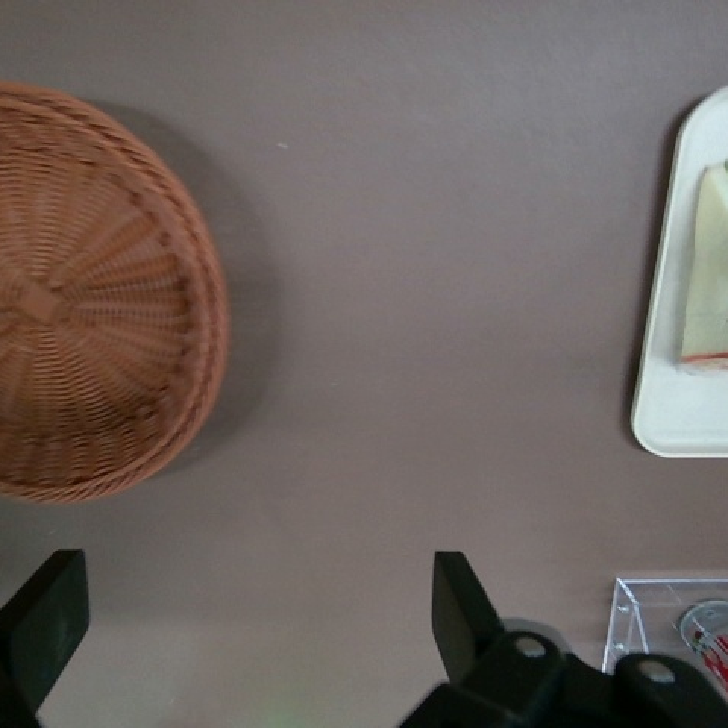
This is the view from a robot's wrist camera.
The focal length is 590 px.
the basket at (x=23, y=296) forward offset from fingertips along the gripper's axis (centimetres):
29.3
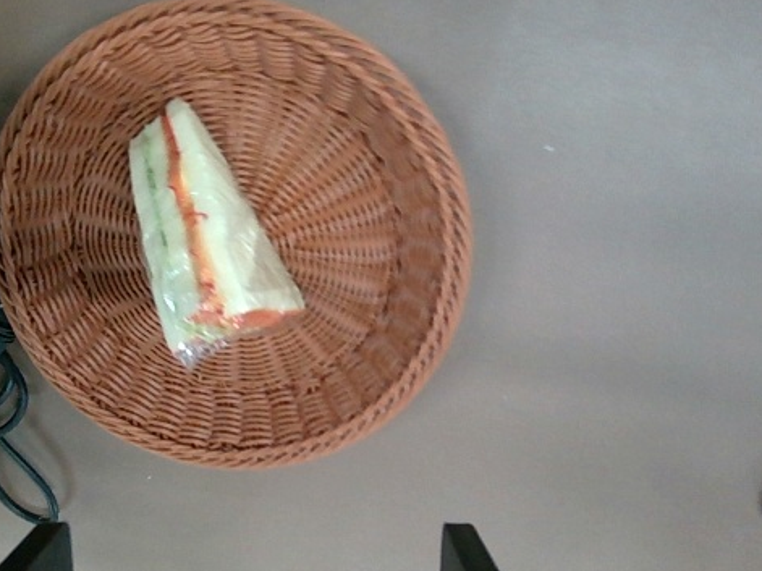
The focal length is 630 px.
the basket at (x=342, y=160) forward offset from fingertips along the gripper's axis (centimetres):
25.0
